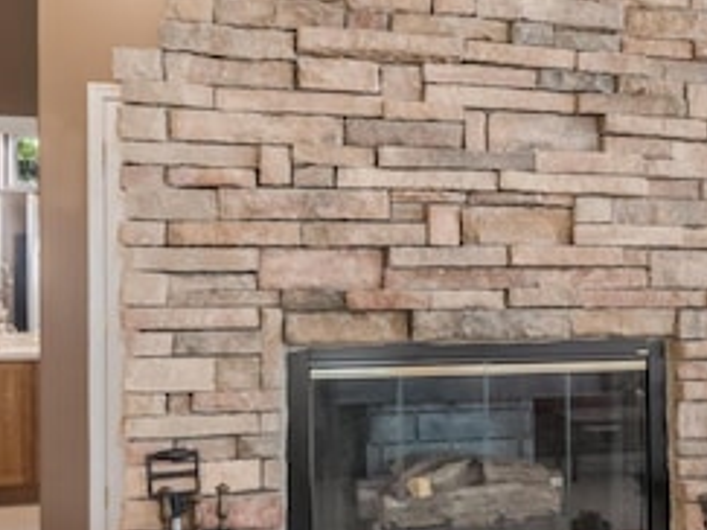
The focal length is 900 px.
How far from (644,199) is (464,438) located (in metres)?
0.75

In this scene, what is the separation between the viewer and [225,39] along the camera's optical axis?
212 cm

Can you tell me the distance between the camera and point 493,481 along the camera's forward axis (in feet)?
7.33

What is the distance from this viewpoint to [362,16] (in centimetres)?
215

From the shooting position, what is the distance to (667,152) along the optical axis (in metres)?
2.20

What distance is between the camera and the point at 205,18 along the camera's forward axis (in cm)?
212

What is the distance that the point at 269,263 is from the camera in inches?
83.4

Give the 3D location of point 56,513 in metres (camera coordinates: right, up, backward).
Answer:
(-1.13, -0.97, -3.76)

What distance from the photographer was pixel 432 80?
215cm

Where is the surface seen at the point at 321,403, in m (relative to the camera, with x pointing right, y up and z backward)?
(-0.06, -0.32, -2.17)

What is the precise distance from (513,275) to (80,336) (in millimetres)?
2222

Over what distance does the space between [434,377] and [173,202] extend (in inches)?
28.7

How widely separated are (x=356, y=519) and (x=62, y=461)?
196 centimetres

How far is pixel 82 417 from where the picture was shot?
12.5 ft

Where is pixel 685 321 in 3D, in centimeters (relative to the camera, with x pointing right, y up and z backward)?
(84, -14, -220)

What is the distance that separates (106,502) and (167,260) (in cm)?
202

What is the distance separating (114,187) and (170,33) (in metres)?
1.75

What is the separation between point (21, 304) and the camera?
235 inches
